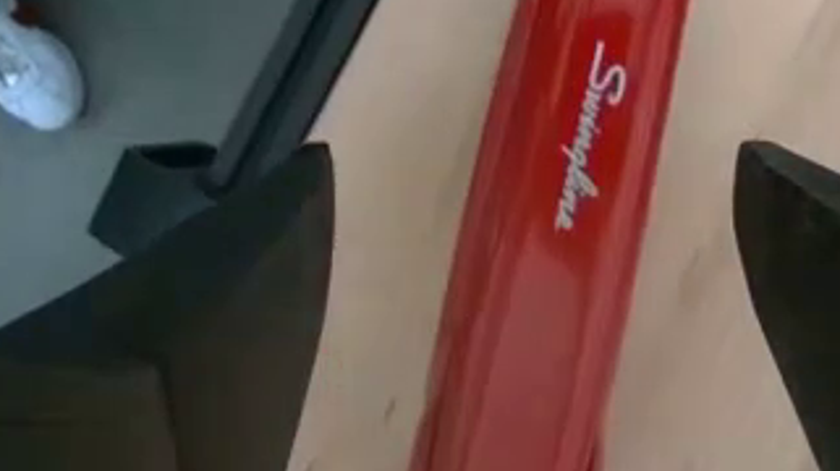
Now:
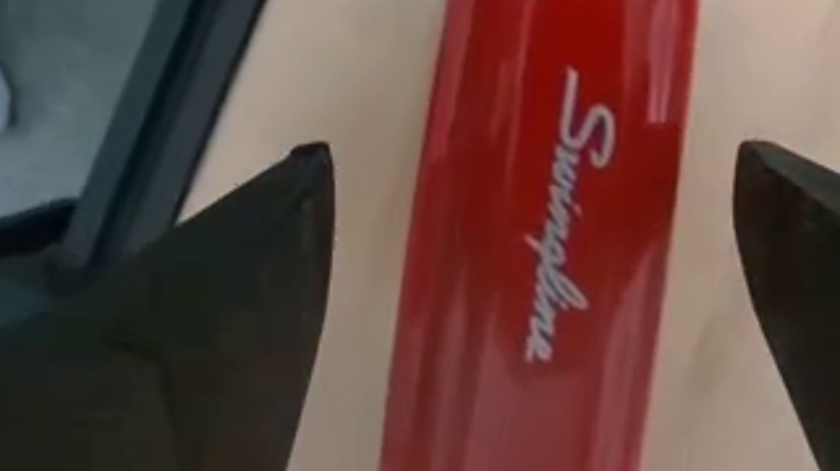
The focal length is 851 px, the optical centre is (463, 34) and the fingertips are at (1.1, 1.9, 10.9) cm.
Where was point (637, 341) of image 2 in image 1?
[624, 246]
